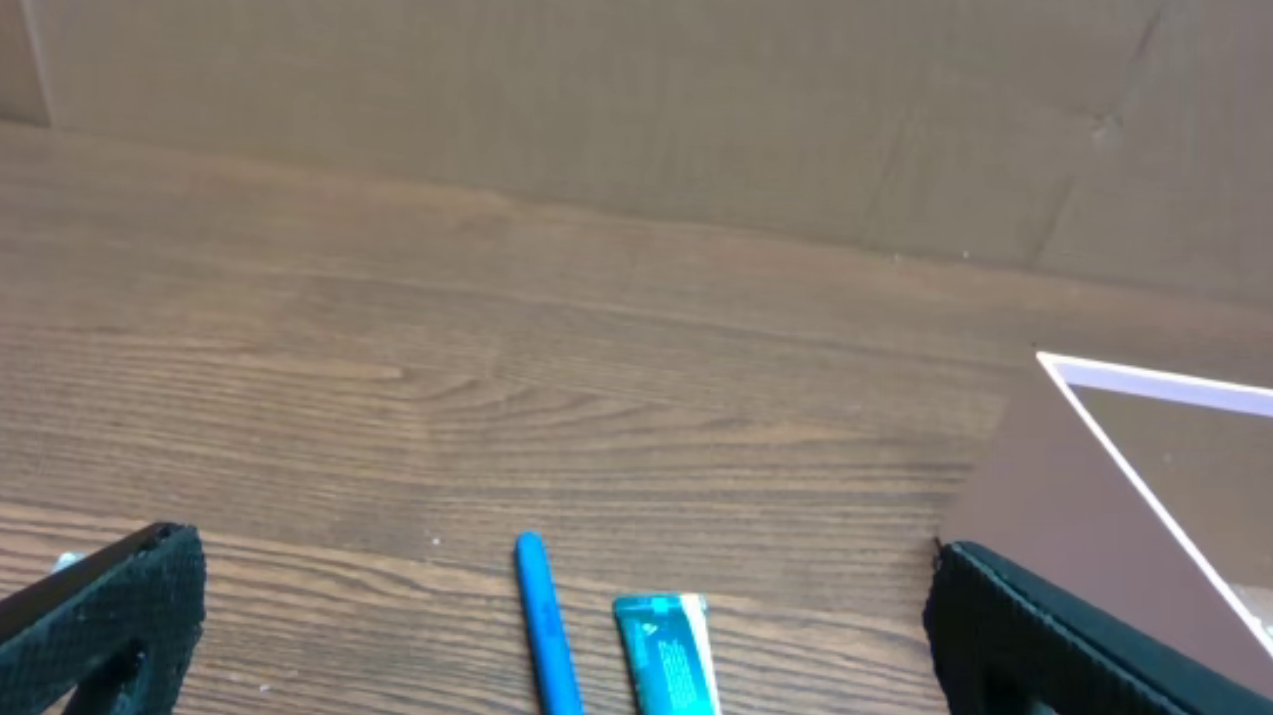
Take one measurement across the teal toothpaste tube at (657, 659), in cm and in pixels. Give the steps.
Real span ≈ 2.9 cm
Opposite edges: (628, 663), (710, 652)
Span in the image = √((710 - 628)² + (663 - 652)²) = 83 px
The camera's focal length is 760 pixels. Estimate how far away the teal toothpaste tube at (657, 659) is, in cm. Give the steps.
Distance = focal length · real span / span in the image = 760 · 2.9 / 83 = 26.6 cm
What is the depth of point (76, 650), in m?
0.072
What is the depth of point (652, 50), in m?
0.549
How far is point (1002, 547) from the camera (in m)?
0.292
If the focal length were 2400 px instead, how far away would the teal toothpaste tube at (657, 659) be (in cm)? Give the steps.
Distance = focal length · real span / span in the image = 2400 · 2.9 / 83 = 83.9 cm
